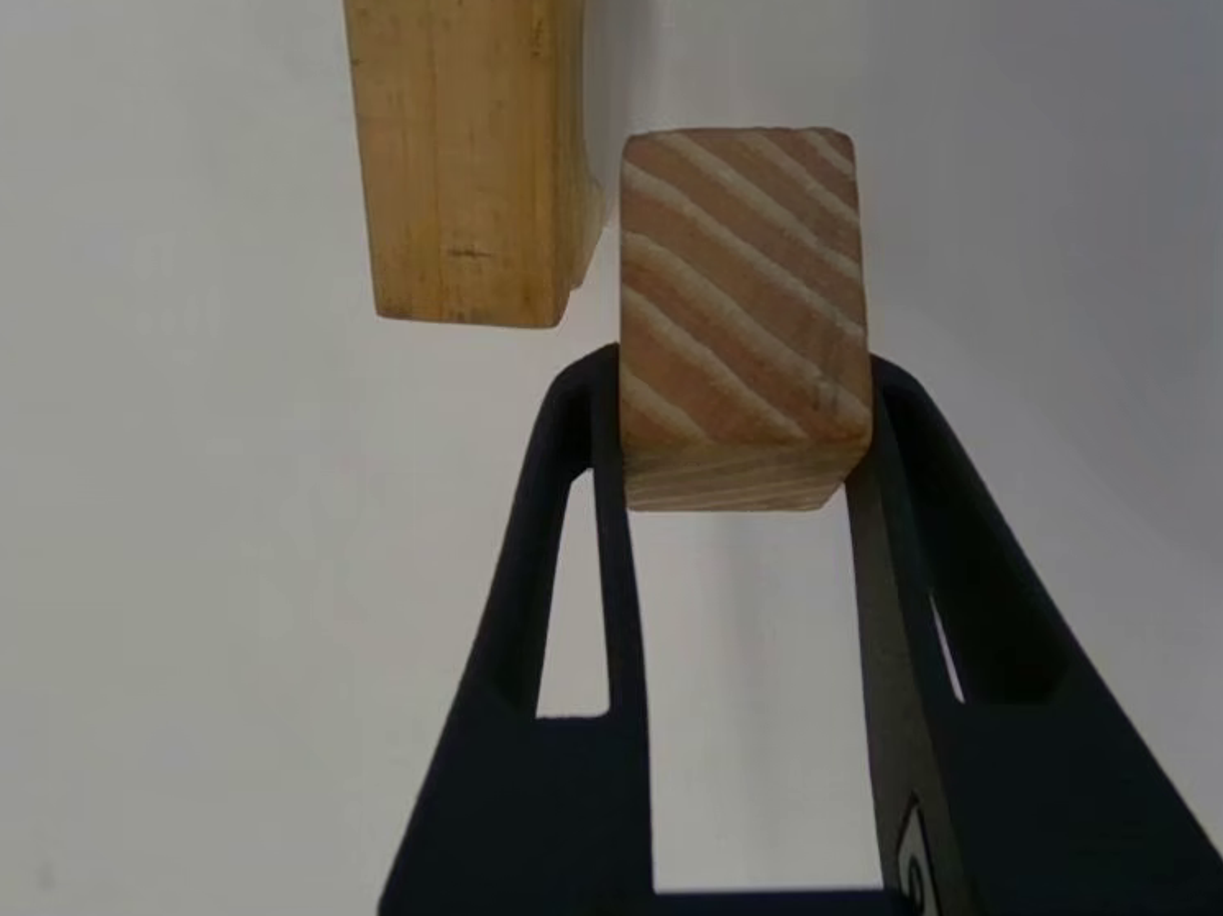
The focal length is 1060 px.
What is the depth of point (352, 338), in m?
0.222
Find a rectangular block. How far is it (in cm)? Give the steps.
Position in the image: (746, 307)
Endpoints: (746, 128), (746, 509)
Size in the image = 509 − 128 = 381 px
Actual size ≈ 4.2 cm
Distance = focal length × actual size / size in the image = 1060 × 4.2 / 381 = 11.7 cm
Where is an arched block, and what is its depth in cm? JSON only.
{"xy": [458, 104], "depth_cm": 14.5}
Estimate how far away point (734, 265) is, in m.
0.112
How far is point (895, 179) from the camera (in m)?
0.190
